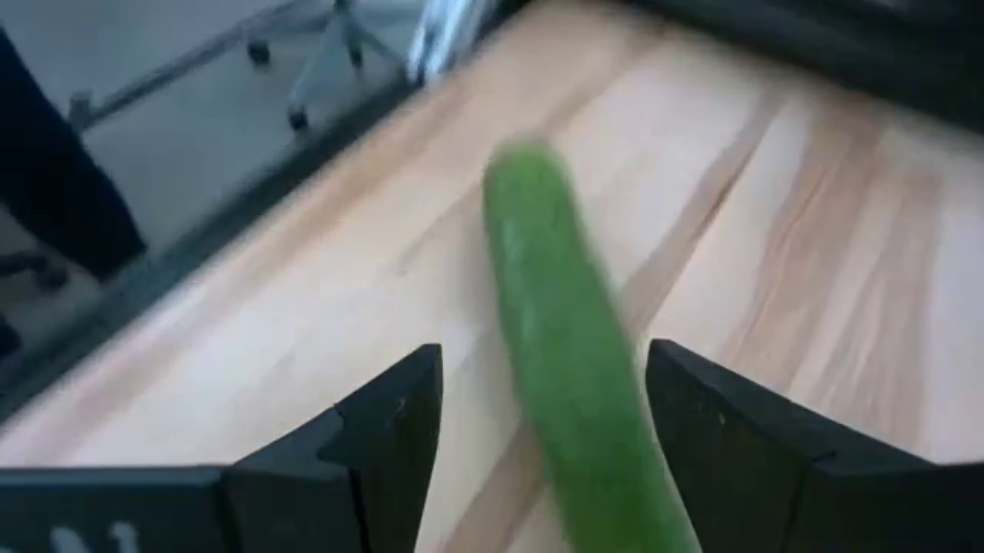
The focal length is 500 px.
**Depth reading at the cucumber at x=557, y=346 in m? Just the number.**
0.134

**How far is the cucumber at x=557, y=346 laterally from where the fingertips are in m?**
0.006 right

